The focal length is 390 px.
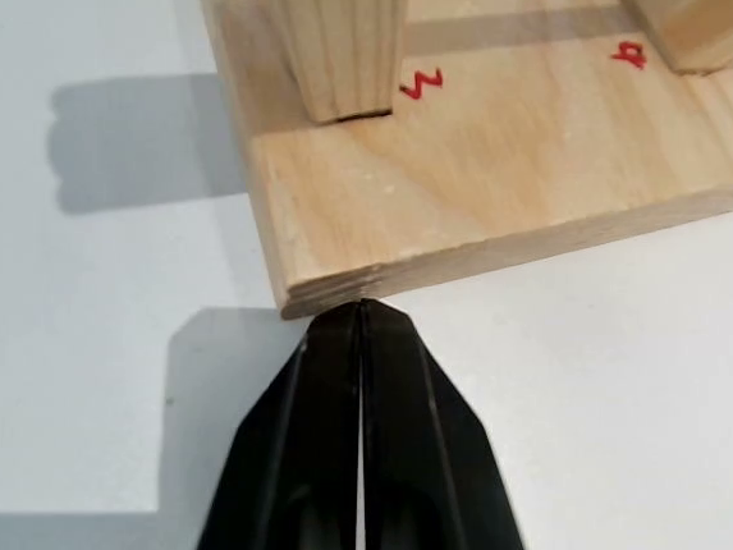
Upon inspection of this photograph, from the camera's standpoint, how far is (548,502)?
0.094 m

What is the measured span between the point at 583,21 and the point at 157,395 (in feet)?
0.490

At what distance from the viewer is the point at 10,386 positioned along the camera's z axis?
8.8 centimetres

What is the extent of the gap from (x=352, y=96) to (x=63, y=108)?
0.091m

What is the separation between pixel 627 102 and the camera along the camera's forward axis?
10.4 cm

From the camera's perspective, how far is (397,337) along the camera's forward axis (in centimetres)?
7.9

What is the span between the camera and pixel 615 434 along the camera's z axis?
102 mm

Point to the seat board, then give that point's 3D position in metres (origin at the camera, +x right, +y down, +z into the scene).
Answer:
(514, 163), at (0.035, -0.026, 0.093)

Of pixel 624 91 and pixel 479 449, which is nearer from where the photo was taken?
pixel 479 449

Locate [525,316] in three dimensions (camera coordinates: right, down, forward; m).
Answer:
(0.044, 0.012, 0.110)

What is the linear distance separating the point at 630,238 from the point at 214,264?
12.5 cm

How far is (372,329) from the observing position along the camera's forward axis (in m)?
0.081

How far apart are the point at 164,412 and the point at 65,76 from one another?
0.104 m

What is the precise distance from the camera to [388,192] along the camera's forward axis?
0.085 m

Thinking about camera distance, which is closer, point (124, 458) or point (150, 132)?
point (124, 458)

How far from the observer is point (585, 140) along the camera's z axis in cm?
9.8

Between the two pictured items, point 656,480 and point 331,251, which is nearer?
point 331,251

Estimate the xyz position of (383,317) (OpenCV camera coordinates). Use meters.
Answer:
(0.004, 0.009, 0.085)
